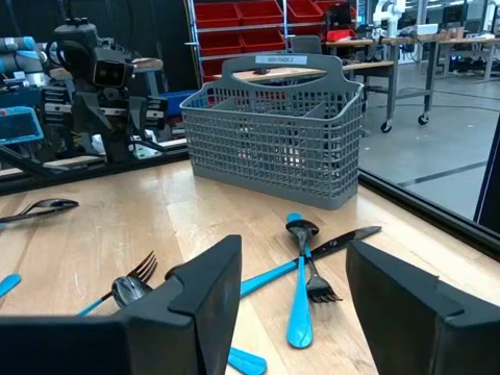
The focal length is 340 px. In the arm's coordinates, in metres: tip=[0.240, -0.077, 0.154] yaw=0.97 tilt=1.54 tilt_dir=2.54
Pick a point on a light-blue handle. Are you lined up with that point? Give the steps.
Light-blue handle: pixel (253, 360)
Going straight down, the gripper lands: below the picture
Gap right in the picture ~ -0.037 m
Gap up in the picture ~ 0.098 m
Picture right, in the arm's axes = (cos(yaw), sin(yaw)) = (cos(0.97), sin(0.97)) = (0.565, 0.825)
Picture up, in the arm's axes = (-sin(yaw), cos(yaw)) = (-0.825, 0.565)
Move = gap right * picture right + gap up * picture up = -0.037 * (0.565, 0.825) + 0.098 * (-0.825, 0.565) = (-0.102, 0.025) m
New position = tip + move = (0.240, -0.077) + (-0.102, 0.025) = (0.138, -0.052) m
Distance to move = sqrt((-0.102)**2 + 0.025**2) = 0.105 m
Lined up (within 0.02 m)? 0.105 >= 0.02, so no
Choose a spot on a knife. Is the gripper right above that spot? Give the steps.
Knife: pixel (333, 245)
Going straight down, the gripper lands: below the picture
Gap right in the picture ~ 0.053 m
Gap up in the picture ~ 0.248 m
Picture right, in the arm's axes = (cos(yaw), sin(yaw)) = (cos(0.97), sin(0.97)) = (0.565, 0.825)
Picture up, in the arm's axes = (-sin(yaw), cos(yaw)) = (-0.825, 0.565)
Move = gap right * picture right + gap up * picture up = 0.053 * (0.565, 0.825) + 0.248 * (-0.825, 0.565) = (-0.175, 0.184) m
New position = tip + move = (0.240, -0.077) + (-0.175, 0.184) = (0.065, 0.107) m
Distance to move = sqrt((-0.175)**2 + 0.184**2) = 0.254 m
Lined up (within 0.02 m)? 0.254 >= 0.02, so no
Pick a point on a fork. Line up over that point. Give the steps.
Fork: pixel (149, 261)
Going straight down, the gripper lands: below the picture
Gap right in the picture ~ -0.164 m
Gap up in the picture ~ 0.239 m
Picture right, in the arm's axes = (cos(yaw), sin(yaw)) = (cos(0.97), sin(0.97)) = (0.565, 0.825)
Picture up, in the arm's axes = (-sin(yaw), cos(yaw)) = (-0.825, 0.565)
Move = gap right * picture right + gap up * picture up = -0.164 * (0.565, 0.825) + 0.239 * (-0.825, 0.565) = (-0.290, 0.000) m
New position = tip + move = (0.240, -0.077) + (-0.290, 0.000) = (-0.050, -0.077) m
Distance to move = sqrt((-0.290)**2 + 0.000**2) = 0.290 m
Already lined up (within 0.02 m)? 0.290 >= 0.02, so no
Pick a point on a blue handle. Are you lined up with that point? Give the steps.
Blue handle: pixel (9, 281)
Going straight down, the gripper lands: below the picture
Gap right in the picture ~ -0.320 m
Gap up in the picture ~ 0.219 m
Picture right, in the arm's axes = (cos(yaw), sin(yaw)) = (cos(0.97), sin(0.97)) = (0.565, 0.825)
Picture up, in the arm's axes = (-sin(yaw), cos(yaw)) = (-0.825, 0.565)
Move = gap right * picture right + gap up * picture up = -0.320 * (0.565, 0.825) + 0.219 * (-0.825, 0.565) = (-0.361, -0.140) m
New position = tip + move = (0.240, -0.077) + (-0.361, -0.140) = (-0.121, -0.217) m
Distance to move = sqrt((-0.361)**2 + (-0.140)**2) = 0.387 m
Lined up (within 0.02 m)? 0.387 >= 0.02, so no
